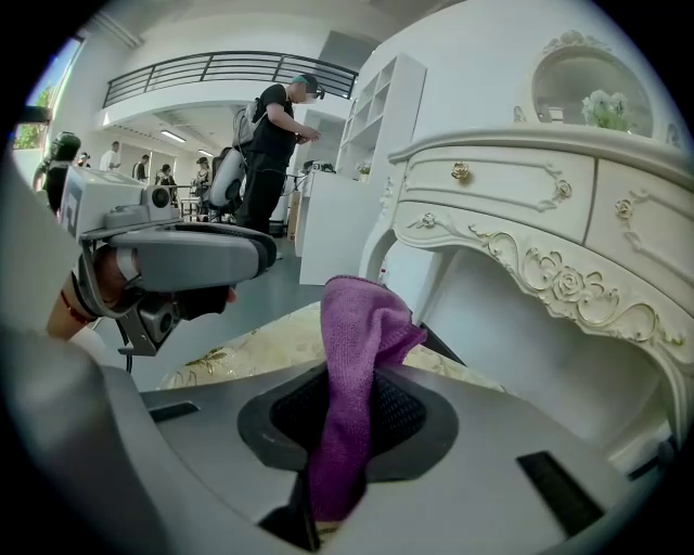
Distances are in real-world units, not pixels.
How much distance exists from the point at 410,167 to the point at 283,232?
2.405m

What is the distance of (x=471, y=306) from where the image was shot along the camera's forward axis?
58.0cm

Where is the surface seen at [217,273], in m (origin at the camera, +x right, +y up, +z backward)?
(-0.072, 0.002, -0.076)

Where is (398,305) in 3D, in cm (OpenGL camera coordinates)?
(3.7, -2.1, -11.7)

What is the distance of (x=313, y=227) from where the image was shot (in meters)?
0.999

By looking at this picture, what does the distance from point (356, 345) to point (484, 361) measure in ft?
2.427

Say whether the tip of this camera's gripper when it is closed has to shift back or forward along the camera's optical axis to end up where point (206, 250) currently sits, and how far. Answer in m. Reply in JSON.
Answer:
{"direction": "back", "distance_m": 0.037}

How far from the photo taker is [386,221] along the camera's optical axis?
46.2cm

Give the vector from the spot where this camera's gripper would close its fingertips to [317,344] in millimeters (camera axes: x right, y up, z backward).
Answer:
(-24, -13, -45)

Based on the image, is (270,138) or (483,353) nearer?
(483,353)

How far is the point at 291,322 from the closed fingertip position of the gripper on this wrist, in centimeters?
8.9

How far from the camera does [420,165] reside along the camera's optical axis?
301mm

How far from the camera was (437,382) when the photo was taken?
0.067 m

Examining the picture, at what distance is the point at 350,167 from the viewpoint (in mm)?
1477

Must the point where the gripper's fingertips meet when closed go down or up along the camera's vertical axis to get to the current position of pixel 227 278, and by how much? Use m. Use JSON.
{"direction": "up", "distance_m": 0.053}

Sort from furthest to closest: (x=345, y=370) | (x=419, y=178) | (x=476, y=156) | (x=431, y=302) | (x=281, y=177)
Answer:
(x=281, y=177) > (x=431, y=302) > (x=419, y=178) > (x=476, y=156) > (x=345, y=370)

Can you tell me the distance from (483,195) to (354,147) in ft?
5.525

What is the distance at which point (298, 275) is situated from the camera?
128.9cm

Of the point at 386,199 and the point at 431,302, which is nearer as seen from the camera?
the point at 386,199

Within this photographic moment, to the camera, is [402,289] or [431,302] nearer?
[431,302]

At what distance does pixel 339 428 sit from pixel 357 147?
1.929 metres

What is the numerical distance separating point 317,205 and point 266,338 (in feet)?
3.124

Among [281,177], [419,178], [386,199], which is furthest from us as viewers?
[281,177]

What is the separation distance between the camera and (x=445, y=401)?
0.051 metres

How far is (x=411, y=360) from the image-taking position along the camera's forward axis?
0.501 ft

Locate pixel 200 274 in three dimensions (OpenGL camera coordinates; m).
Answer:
(-0.081, 0.001, -0.071)

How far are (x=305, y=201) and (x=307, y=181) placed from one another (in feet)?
1.213
